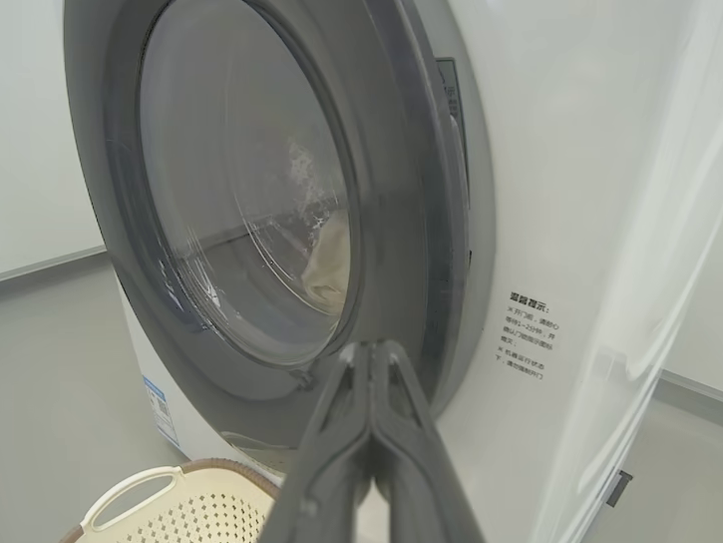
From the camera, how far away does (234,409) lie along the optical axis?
46.4cm

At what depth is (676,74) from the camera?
195mm

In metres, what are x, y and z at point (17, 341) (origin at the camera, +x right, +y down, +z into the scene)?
(-0.736, 0.151, 1.052)

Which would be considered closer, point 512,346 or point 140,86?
point 512,346

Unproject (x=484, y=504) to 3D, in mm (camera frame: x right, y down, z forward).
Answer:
(87, 166, 342)

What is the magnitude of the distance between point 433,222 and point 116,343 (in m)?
0.99

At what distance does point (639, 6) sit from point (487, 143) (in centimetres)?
8.6

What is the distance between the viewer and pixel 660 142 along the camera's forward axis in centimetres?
20.9

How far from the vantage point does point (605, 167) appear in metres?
0.22

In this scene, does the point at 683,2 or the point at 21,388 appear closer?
the point at 683,2

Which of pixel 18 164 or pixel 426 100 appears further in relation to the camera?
pixel 18 164

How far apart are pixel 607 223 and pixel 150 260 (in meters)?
0.46

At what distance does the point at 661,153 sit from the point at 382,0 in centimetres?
14.4

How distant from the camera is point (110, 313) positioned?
1.16m

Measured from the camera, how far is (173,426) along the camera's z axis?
0.71 m

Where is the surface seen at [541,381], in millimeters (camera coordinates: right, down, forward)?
(102, 63, 277)

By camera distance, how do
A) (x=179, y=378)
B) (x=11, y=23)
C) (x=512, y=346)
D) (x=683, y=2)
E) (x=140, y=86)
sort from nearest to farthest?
(x=683, y=2) → (x=512, y=346) → (x=140, y=86) → (x=179, y=378) → (x=11, y=23)

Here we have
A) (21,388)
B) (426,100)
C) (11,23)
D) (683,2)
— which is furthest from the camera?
(11,23)

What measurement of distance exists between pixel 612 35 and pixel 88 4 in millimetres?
421

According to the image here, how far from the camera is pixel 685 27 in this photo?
0.19m

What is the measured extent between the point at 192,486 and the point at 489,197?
0.51 metres

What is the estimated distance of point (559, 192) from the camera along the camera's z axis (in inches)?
9.28

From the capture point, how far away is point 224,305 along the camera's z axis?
20.71 inches
